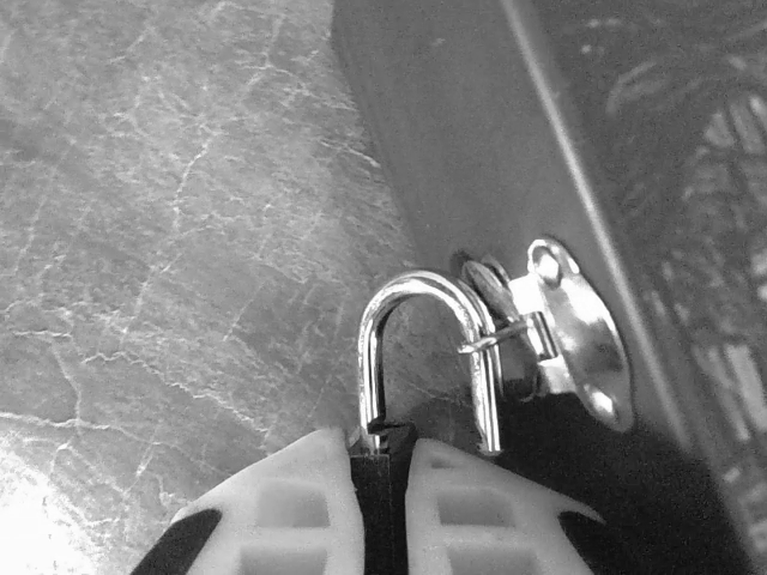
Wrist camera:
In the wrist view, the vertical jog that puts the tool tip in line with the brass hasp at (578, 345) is 1.5 inches up.
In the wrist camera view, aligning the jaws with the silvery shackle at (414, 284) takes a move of 0.2 inches right and 1.5 inches up.
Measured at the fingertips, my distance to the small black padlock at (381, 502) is 1.1 inches.
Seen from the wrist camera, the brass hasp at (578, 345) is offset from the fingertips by 1.0 inches right.
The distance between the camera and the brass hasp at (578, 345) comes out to 2.4 inches.
